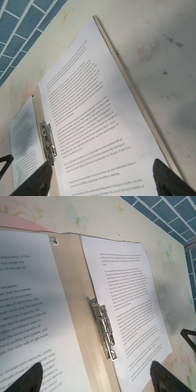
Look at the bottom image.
**Question:** Tell me the distance between the camera and the open card folder at (72, 272).
**Answer:** Depth: 0.179 m.

**Question:** Next, the distance between point (72, 297) and the open card folder at (72, 272).
**Answer:** About 0.039 m apart.

**Question:** Is point (85, 279) at less than 0.08 m from the camera? (Y/N)
**Answer:** N

**Question:** Determine the additional camera distance of point (165, 276) over point (18, 332).
**Answer:** By about 0.279 m.

**Question:** I want to know how far point (144, 280) is from the camera.
**Answer:** Around 0.308 m.

